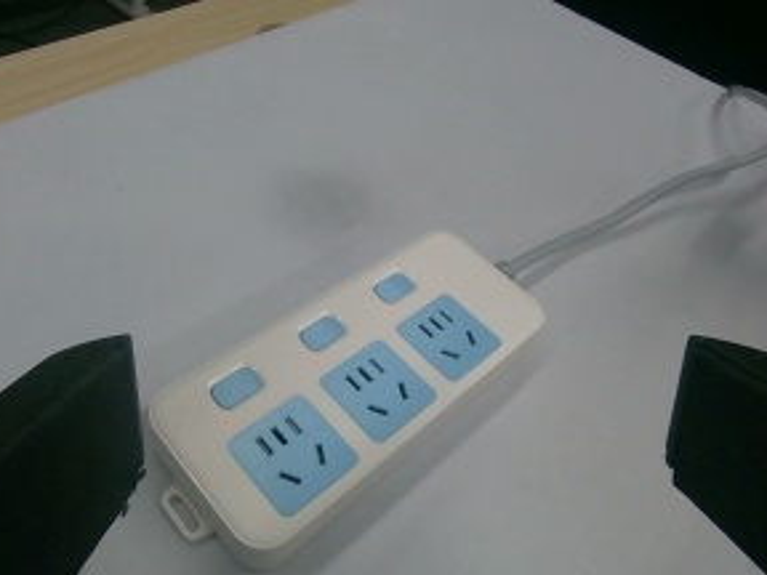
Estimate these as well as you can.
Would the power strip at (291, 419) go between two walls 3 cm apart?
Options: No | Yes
No
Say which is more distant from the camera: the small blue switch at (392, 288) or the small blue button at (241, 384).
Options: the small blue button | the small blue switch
the small blue switch
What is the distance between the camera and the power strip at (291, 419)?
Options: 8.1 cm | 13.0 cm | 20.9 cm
20.9 cm
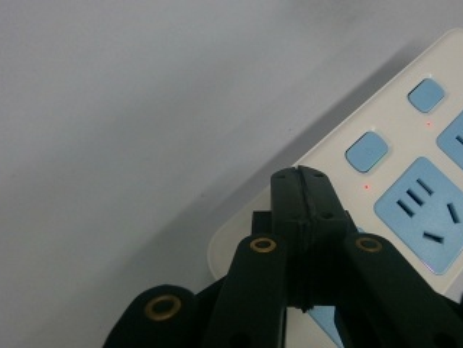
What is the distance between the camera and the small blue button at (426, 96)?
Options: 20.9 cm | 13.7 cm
13.7 cm
